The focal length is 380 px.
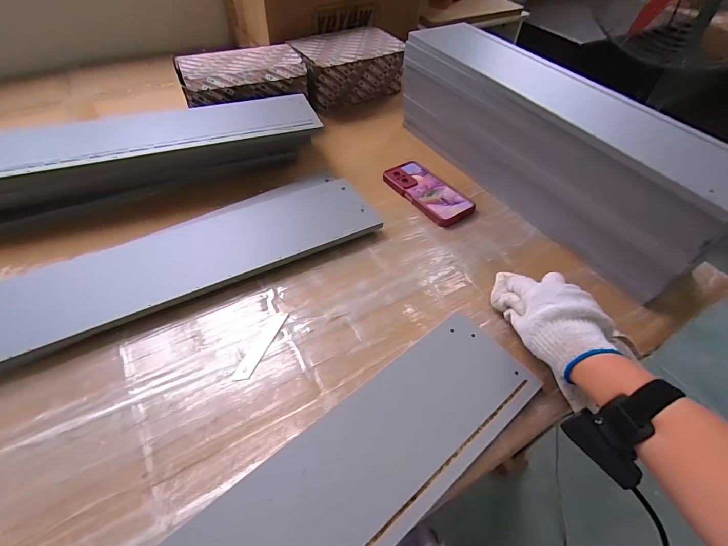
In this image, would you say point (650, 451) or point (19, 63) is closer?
point (650, 451)

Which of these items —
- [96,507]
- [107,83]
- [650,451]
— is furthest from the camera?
[107,83]

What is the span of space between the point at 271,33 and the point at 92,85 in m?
0.458

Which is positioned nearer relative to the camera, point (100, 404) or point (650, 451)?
point (650, 451)

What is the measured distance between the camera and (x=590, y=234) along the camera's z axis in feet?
1.789

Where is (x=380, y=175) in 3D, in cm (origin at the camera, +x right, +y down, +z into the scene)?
(3.1, -18.2, 69.7)

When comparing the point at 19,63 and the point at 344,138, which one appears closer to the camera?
the point at 344,138

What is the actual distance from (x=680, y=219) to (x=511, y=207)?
25.9 centimetres

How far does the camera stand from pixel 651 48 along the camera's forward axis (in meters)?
1.208

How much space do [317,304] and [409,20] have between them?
3.047 ft

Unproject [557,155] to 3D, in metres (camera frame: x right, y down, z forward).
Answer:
(0.274, -0.166, 0.531)

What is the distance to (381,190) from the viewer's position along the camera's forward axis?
66.6cm

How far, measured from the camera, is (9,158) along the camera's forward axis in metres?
0.602

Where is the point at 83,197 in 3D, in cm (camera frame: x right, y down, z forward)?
(-50.6, -13.6, 67.8)

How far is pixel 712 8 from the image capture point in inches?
43.05

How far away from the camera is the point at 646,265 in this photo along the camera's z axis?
0.492 metres

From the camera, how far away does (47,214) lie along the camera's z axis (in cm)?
64.2

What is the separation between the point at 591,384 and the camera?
0.349 m

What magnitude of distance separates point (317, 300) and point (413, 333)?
0.442ft

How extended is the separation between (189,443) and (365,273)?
0.295m

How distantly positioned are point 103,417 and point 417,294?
389 millimetres

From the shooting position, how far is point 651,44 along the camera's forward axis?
1206 millimetres

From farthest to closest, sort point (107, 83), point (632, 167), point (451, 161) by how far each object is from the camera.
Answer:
1. point (107, 83)
2. point (451, 161)
3. point (632, 167)
